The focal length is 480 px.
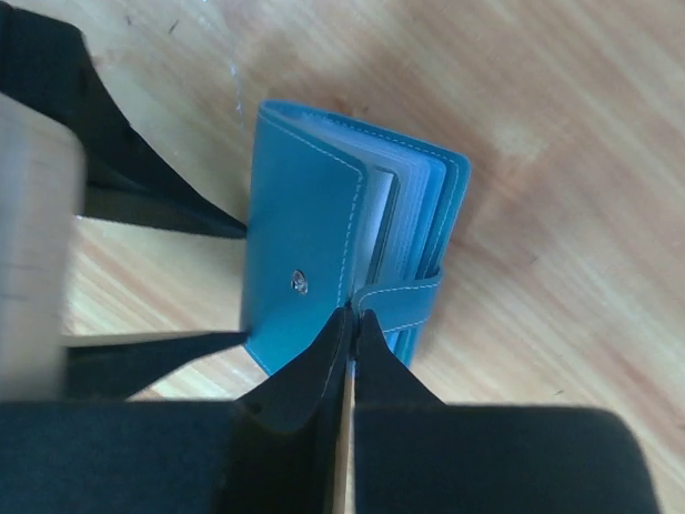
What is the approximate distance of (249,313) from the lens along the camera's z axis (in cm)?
20.2

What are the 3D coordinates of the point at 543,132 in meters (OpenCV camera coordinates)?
(0.074, -0.045, 0.170)

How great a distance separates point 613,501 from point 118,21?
0.719 feet

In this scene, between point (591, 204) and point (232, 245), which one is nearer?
point (591, 204)

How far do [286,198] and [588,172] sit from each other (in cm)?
11.1

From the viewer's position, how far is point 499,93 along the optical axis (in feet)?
0.550

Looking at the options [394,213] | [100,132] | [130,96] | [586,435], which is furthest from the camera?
[130,96]

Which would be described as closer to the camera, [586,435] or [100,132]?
[586,435]

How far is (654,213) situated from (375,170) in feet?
0.371

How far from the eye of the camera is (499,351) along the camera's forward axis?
0.213 metres

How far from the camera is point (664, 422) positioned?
0.683 feet

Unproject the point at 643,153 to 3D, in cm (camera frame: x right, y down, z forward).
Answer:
(10.9, -3.7, 16.4)

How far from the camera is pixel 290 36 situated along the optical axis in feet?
0.579

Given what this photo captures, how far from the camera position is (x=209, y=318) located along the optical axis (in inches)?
9.54

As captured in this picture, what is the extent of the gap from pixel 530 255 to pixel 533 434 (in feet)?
0.563

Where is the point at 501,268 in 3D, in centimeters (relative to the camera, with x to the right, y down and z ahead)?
(6.6, 0.5, 19.5)

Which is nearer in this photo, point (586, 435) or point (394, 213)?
point (586, 435)

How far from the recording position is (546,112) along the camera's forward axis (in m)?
0.166

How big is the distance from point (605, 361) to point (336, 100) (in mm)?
160

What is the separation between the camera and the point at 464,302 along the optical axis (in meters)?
0.206

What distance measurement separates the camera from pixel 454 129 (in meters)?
0.177

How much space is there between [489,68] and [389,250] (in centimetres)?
7.4

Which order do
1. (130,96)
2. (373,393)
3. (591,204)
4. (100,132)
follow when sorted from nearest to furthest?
(373,393) → (100,132) → (591,204) → (130,96)
